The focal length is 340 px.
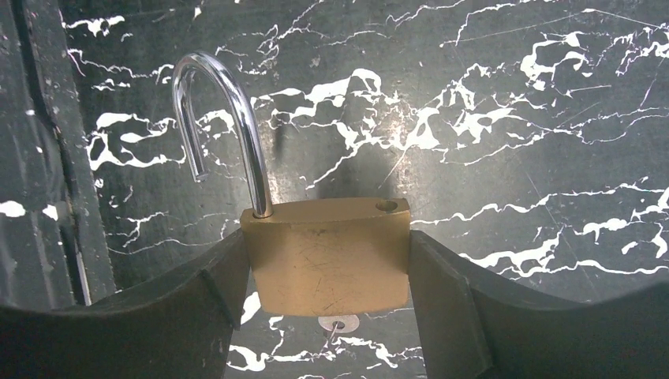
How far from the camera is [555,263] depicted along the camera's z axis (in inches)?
9.44

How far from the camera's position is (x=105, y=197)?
0.251 metres

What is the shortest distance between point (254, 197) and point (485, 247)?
0.590 feet

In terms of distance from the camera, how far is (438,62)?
226 millimetres

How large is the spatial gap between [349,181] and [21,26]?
25.7 cm

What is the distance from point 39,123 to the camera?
0.249 meters

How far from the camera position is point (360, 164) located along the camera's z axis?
0.238 metres

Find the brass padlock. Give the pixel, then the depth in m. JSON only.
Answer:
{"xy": [327, 264], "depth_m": 0.136}

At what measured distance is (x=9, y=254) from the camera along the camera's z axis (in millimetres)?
263

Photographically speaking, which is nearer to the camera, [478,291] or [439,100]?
[478,291]

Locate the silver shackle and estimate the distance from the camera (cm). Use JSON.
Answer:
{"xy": [248, 139], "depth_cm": 12.5}

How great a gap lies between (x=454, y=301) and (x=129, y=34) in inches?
10.42

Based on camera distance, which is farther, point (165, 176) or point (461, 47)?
point (165, 176)

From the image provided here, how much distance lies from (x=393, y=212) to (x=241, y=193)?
147mm

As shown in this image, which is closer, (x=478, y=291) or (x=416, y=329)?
(x=478, y=291)

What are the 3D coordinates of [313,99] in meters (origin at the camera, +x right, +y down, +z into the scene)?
(-0.015, -0.063, 0.233)

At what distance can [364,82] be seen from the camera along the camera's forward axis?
0.230 m

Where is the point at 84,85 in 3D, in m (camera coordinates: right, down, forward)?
(-0.179, -0.076, 0.241)

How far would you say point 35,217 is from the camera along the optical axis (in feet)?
0.848
